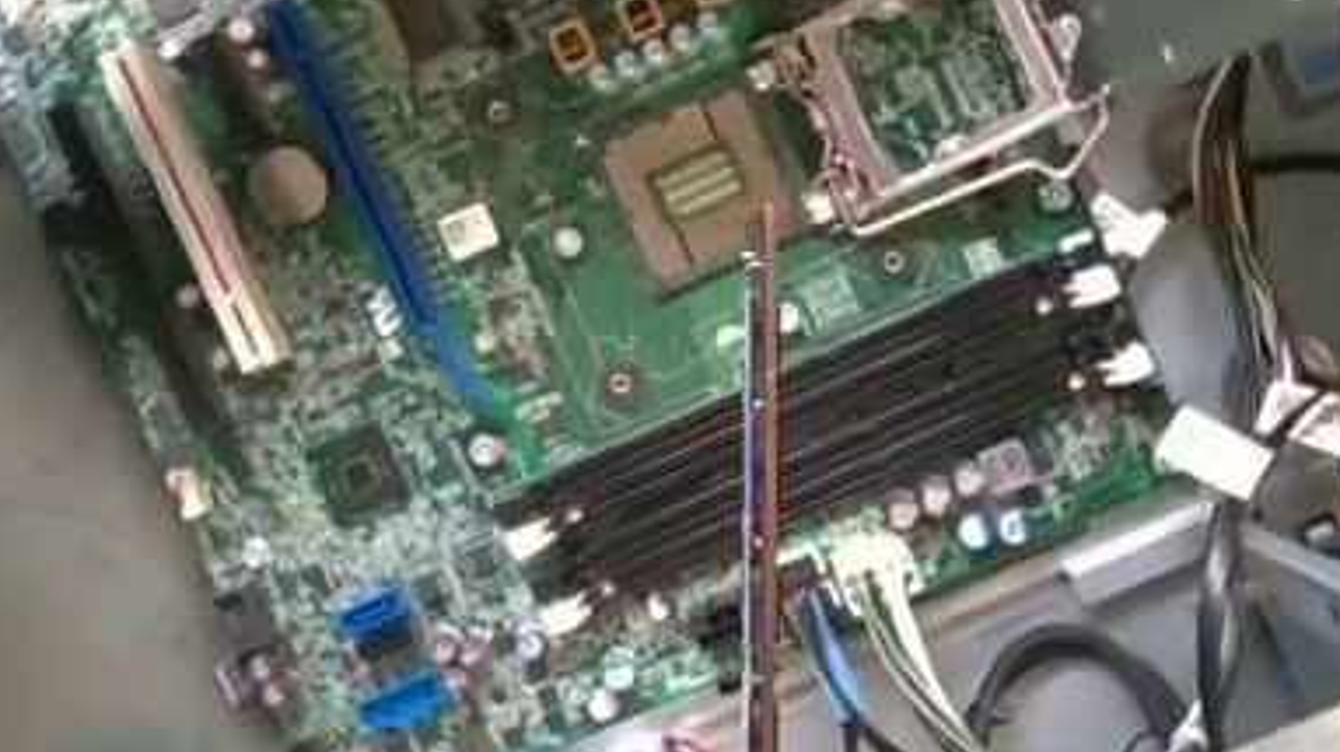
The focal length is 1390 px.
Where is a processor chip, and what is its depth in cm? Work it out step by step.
Location: (697, 173)
Opposite edges: (669, 114), (729, 259)
Size in pixels = sqrt((729 - 669)^2 + (259 - 114)^2) = 157 px
Real size: about 3.9 cm
Distance from the camera = focal length * real size / size in pixels = 1390 * 3.9 / 157 = 34.5 cm
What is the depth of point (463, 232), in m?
0.352
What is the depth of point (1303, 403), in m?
0.312
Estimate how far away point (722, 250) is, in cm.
34.8
